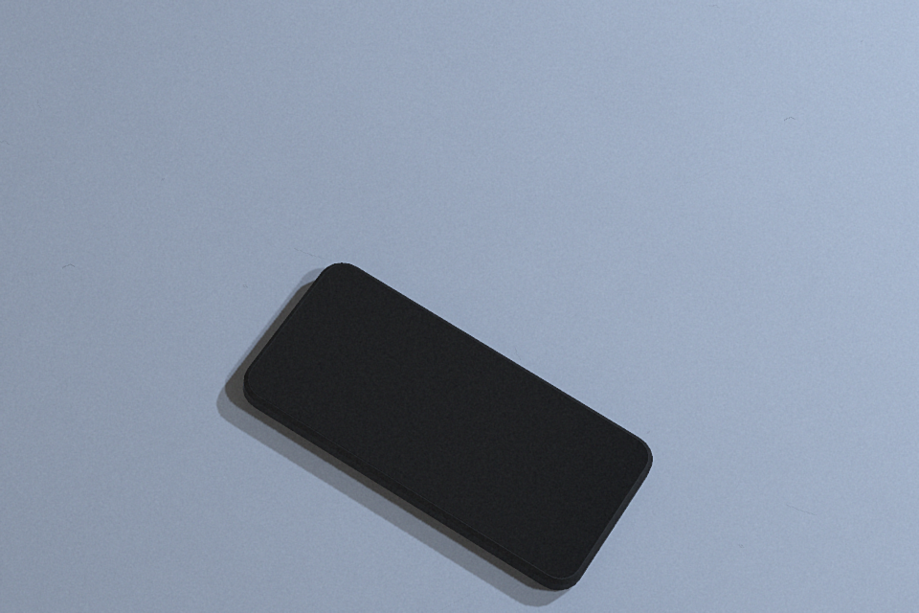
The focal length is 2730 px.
### What's the depth to the phone at x=449, y=425?
about 38.6 inches

### Depth estimate for the spot at x=559, y=549, please.
about 37.9 inches

### At what distance from the camera does the spot at x=706, y=100 appear?
about 42.3 inches

